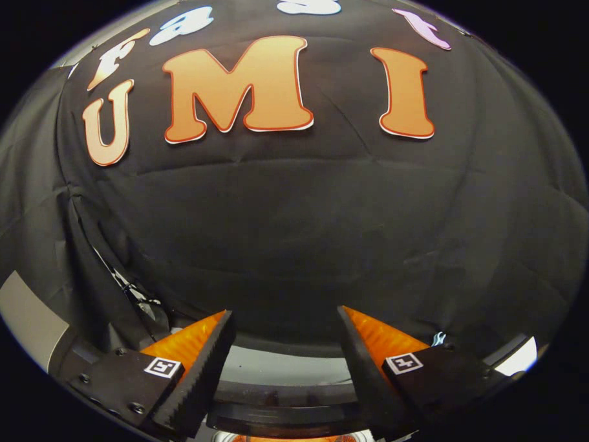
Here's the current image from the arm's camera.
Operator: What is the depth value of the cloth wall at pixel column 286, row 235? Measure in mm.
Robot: 567 mm.
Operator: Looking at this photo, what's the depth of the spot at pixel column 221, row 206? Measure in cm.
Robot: 53.4 cm.
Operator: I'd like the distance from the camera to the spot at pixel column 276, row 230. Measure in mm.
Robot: 561 mm.
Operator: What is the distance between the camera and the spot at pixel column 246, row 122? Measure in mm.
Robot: 437 mm.
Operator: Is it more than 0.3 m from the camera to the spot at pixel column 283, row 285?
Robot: Yes.
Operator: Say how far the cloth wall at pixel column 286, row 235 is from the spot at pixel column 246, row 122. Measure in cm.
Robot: 35.4 cm.
